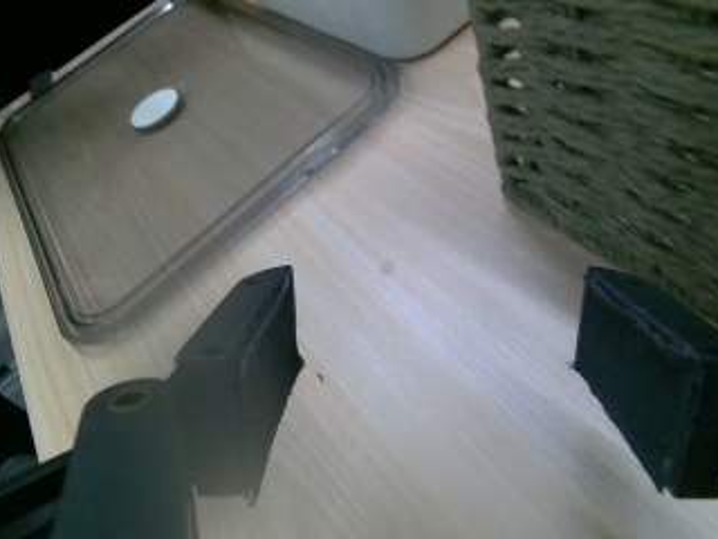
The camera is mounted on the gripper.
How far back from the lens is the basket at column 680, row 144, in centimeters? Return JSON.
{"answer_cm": 10.3}
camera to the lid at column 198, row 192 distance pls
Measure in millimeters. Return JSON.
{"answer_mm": 260}
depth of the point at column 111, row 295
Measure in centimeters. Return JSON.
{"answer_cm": 23.9}
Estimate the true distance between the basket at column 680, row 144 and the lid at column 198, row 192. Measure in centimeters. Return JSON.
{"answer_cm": 22.1}
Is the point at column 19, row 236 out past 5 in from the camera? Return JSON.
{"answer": true}
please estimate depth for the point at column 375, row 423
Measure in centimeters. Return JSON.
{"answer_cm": 15.6}
